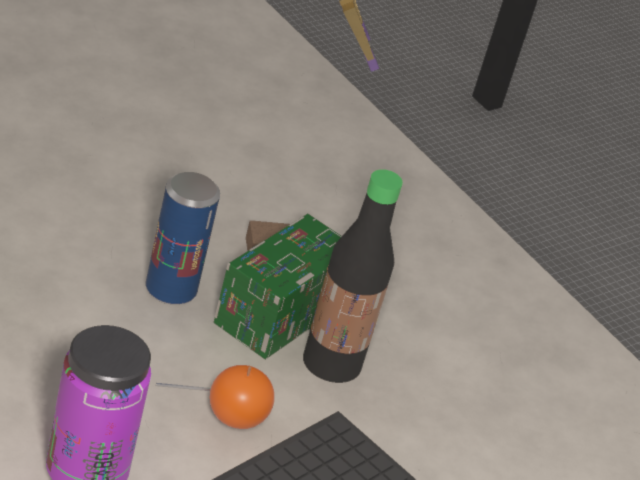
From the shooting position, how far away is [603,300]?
10.646 feet

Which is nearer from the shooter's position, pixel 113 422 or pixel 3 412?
pixel 113 422

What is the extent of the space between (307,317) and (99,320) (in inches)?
8.09

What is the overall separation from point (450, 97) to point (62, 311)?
5.939ft

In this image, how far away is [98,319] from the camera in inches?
75.16

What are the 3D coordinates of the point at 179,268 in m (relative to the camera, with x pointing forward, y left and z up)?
(1.913, 0.137, -0.028)

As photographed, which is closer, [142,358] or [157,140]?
[142,358]

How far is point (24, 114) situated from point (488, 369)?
584 millimetres

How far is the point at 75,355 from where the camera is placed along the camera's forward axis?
1649 millimetres

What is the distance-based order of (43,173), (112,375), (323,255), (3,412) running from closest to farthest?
(112,375) → (3,412) → (323,255) → (43,173)

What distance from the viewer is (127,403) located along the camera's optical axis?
165.7 centimetres

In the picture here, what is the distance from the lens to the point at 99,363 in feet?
5.405

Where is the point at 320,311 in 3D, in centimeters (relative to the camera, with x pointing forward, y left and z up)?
(187.8, 0.0, -6.9)

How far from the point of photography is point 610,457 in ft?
6.281

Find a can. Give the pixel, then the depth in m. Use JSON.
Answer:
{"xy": [182, 238], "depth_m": 1.890}

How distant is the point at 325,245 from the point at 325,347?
0.113 meters

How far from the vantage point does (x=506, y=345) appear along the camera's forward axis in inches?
79.21

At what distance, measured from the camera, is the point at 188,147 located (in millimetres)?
2156

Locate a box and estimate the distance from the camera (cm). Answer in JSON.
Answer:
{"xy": [276, 286], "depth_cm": 188.0}
